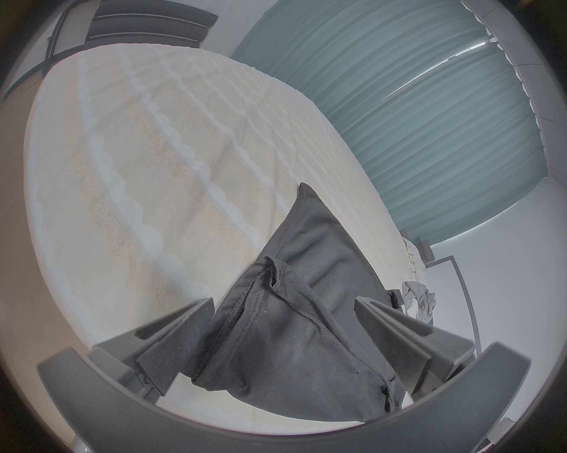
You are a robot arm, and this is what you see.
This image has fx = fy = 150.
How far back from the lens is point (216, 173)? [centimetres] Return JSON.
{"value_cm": 15.4}

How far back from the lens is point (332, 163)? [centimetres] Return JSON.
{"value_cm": 48.0}

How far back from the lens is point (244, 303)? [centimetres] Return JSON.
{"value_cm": 12.1}

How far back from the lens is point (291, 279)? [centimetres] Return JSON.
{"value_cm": 15.6}

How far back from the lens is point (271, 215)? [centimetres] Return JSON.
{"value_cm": 18.9}

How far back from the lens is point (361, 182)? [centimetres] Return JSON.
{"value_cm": 74.1}

